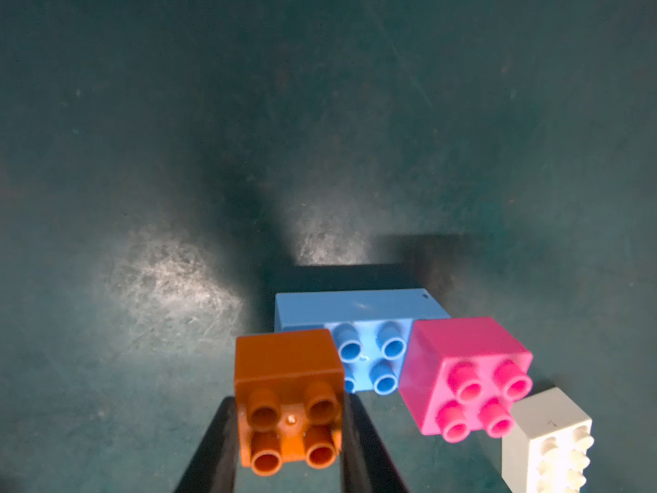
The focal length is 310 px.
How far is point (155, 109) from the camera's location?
0.277 ft

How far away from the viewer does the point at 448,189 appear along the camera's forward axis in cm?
11.7

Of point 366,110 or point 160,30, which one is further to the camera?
point 366,110

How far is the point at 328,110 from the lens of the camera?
0.097 metres

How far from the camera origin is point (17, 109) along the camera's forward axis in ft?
0.248

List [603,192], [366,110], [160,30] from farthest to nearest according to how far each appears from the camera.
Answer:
1. [603,192]
2. [366,110]
3. [160,30]

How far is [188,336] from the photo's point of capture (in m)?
0.115

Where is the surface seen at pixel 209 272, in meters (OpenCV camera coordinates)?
(-0.043, 0.009, 0.107)

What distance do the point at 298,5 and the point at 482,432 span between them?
20.1 centimetres

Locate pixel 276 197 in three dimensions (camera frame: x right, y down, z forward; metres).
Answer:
(-0.018, -0.015, 0.103)

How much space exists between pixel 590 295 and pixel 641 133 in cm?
6.4

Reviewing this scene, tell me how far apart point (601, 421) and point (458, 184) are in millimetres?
174

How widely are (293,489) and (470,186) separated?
0.163 metres

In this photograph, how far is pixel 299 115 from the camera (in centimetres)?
9.5

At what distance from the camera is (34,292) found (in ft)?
0.310

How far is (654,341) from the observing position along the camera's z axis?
17.8 centimetres

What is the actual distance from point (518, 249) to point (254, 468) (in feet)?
0.397

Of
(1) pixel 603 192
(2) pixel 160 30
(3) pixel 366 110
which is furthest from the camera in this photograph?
(1) pixel 603 192

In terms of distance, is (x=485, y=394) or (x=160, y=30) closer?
(x=160, y=30)

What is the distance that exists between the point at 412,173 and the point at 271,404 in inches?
3.19

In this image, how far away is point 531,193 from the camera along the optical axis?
0.414ft

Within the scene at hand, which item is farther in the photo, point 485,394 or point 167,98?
point 485,394

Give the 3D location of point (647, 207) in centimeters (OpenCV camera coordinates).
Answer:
(12.5, -1.5, 14.2)
